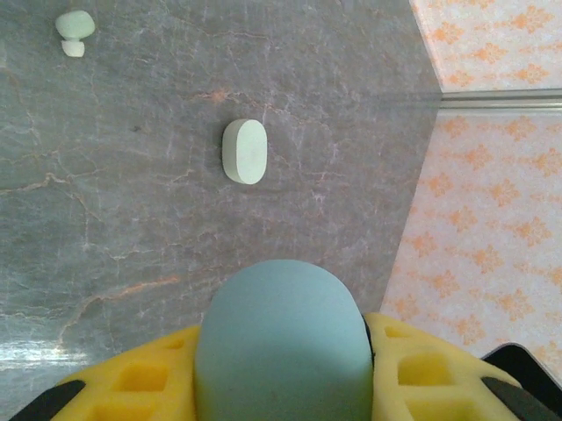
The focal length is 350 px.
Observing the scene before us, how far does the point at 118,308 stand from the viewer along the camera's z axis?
27.1cm

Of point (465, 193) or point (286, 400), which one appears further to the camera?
point (465, 193)

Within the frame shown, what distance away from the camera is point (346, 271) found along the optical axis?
0.56 meters

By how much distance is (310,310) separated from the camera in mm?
68

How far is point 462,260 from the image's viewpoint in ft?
2.31

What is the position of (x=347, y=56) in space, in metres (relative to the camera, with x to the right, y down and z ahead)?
(0.093, -0.204, 0.452)

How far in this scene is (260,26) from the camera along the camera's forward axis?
329mm

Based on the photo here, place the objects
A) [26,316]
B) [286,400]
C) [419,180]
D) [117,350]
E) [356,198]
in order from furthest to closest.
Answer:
[419,180], [356,198], [117,350], [26,316], [286,400]

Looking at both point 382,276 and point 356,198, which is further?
point 382,276

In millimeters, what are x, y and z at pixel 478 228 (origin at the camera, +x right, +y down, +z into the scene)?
(414, 35, 704)

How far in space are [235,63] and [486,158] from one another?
0.64 m

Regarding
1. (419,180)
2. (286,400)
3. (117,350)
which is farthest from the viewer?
(419,180)

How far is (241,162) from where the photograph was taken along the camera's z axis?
1.012 feet

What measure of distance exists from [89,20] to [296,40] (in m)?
0.22

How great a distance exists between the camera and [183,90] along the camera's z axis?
280mm

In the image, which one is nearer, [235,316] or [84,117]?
[235,316]

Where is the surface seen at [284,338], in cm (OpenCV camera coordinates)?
(0.2, 2.4, 6.5)

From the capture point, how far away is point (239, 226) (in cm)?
35.7

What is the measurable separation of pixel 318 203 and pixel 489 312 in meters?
0.45

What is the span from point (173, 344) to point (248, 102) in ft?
0.96

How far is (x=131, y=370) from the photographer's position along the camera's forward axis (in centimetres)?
6.9

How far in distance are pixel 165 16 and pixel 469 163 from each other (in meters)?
0.71

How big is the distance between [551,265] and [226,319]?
752 millimetres
